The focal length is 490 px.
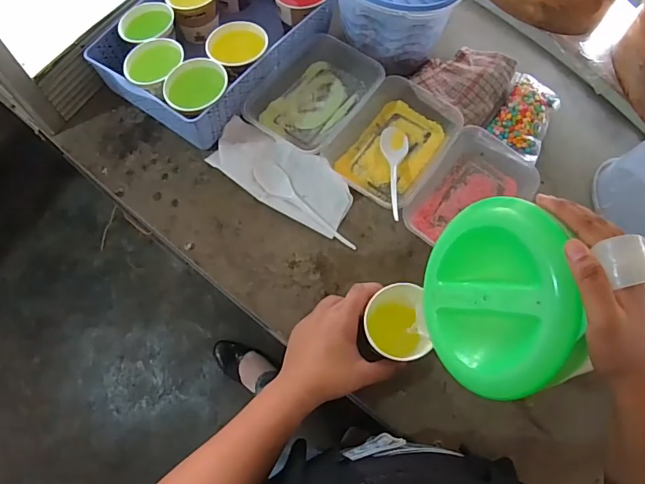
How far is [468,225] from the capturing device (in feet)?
1.28

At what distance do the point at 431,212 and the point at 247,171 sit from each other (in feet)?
0.76

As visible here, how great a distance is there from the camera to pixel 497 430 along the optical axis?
1.703 feet

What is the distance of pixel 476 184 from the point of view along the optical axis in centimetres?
60.6

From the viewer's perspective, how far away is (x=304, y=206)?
58.4 cm

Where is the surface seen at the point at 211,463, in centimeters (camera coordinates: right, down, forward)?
(-9.5, 18.8, 37.6)

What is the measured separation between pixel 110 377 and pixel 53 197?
735mm

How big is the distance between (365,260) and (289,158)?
0.16 metres

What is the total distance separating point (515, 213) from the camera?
0.36m

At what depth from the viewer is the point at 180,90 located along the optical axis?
534 millimetres

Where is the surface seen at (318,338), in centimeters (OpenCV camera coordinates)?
(-0.4, 9.4, 47.0)

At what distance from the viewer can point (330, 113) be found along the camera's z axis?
63.1 cm

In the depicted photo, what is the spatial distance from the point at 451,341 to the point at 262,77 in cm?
40.9

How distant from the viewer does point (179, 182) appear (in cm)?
59.4

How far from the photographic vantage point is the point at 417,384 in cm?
52.4

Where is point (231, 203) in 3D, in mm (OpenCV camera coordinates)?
(-111, -48, 587)
